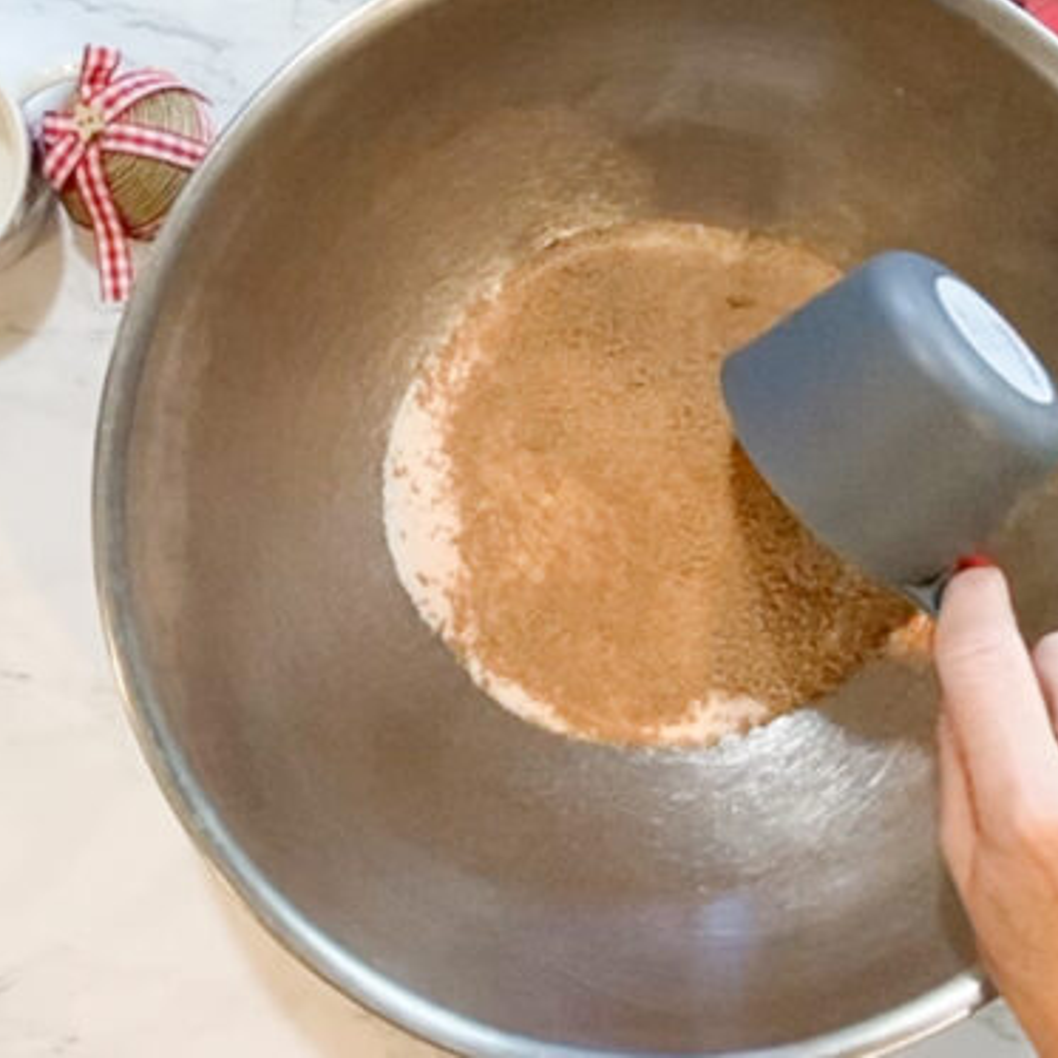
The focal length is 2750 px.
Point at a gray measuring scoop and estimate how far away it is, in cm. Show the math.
Location: (897, 418)
Endpoints: (775, 324), (1011, 509)
Apparent span = √((1011 − 775)² + (509 − 324)²) = 300 px
Physical span ≈ 8.1 cm
Distance = focal length × physical span ÷ apparent span = 2750 × 8.1 ÷ 300 = 74.2 cm
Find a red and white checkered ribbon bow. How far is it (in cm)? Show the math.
Location: (103, 134)
Endpoints: (103, 299), (112, 49)
Apparent span = √((112 − 103)² + (299 − 49)²) = 250 px
Physical span ≈ 7.3 cm
Distance = focal length × physical span ÷ apparent span = 2750 × 7.3 ÷ 250 = 80.3 cm
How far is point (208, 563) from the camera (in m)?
0.796
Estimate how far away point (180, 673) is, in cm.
78.0
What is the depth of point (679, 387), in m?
0.855
